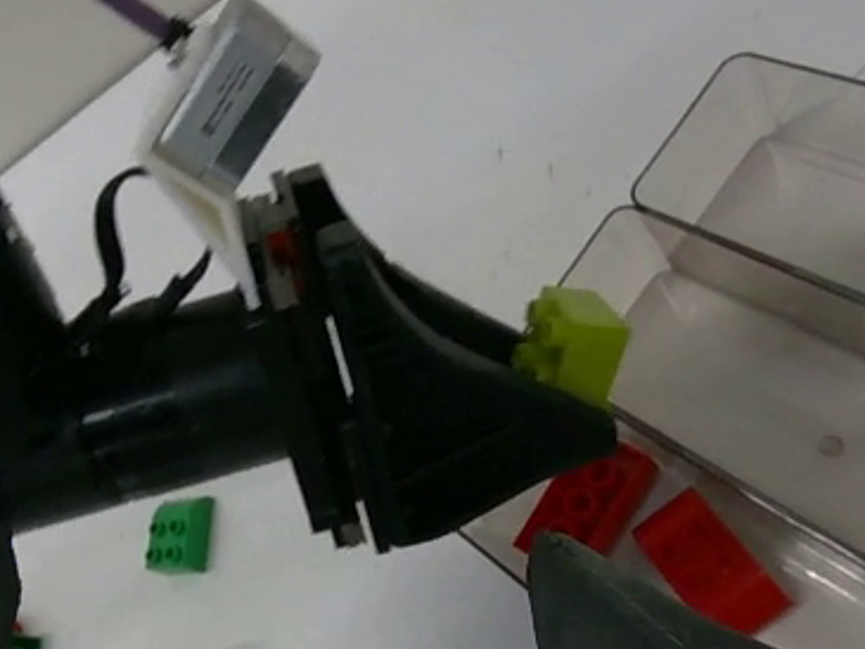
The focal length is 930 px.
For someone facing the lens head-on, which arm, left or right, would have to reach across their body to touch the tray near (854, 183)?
right

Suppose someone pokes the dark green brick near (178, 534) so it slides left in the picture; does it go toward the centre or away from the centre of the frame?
away from the centre

